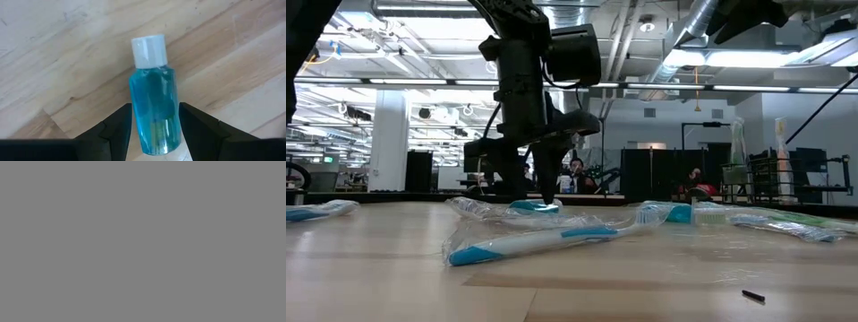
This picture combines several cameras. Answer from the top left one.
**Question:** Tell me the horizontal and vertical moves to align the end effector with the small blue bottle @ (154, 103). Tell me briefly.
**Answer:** Slide 3 millimetres to the left and 7 millimetres up.

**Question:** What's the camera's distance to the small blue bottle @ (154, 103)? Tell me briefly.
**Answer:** I'd estimate 100 millimetres.

